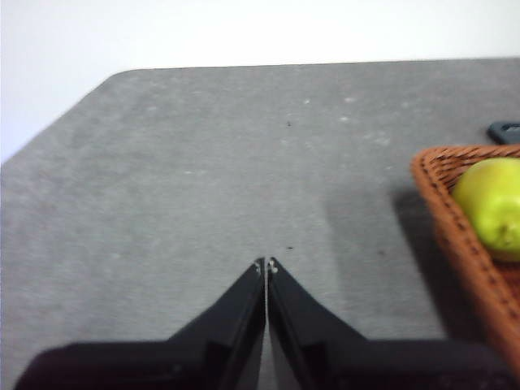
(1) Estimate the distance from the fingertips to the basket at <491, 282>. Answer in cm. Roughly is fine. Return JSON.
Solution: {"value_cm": 13}
